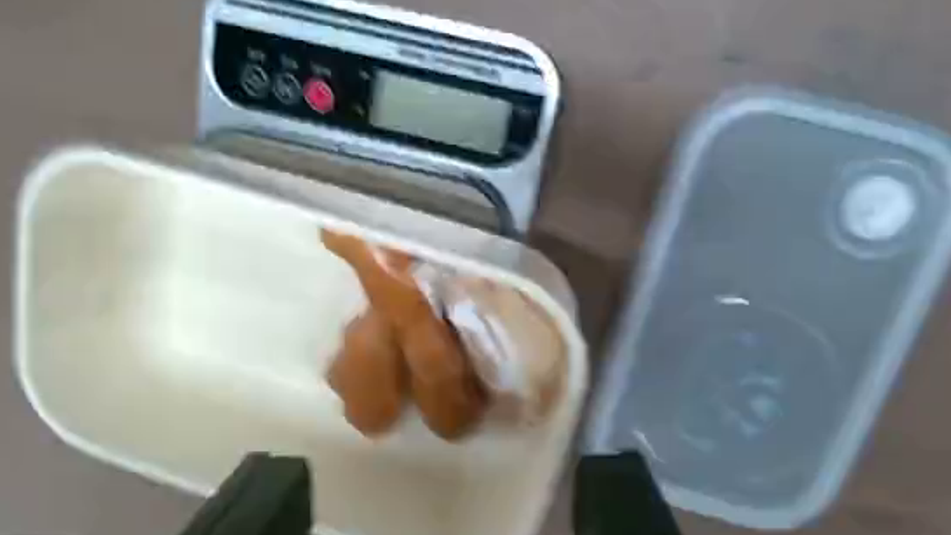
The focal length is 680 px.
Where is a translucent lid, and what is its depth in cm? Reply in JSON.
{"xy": [807, 230], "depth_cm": 27.3}
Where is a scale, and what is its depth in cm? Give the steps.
Position in the image: (420, 110)
Endpoints: (200, 57), (547, 144)
Apparent size = sqrt((547 - 200)^2 + (144 - 57)^2) = 358 px
True size ≈ 14.7 cm
Distance from the camera = focal length * true size / apparent size = 680 * 14.7 / 358 = 27.9 cm
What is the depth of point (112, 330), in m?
0.274
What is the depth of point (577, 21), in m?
0.265
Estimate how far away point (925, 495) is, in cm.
30.1
